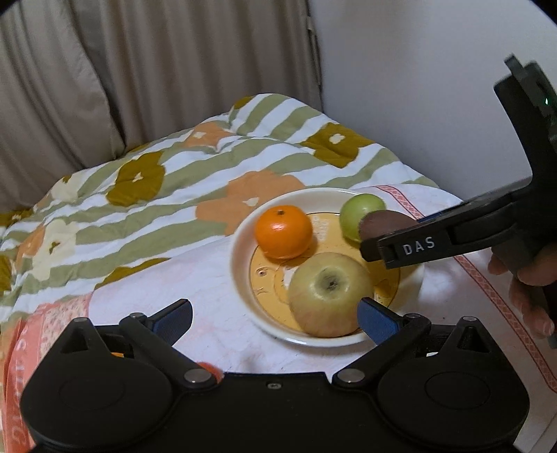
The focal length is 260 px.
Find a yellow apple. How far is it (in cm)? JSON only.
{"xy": [329, 294], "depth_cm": 18.9}
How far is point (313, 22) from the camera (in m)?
0.93
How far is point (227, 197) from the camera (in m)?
0.69
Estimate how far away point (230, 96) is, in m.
1.16
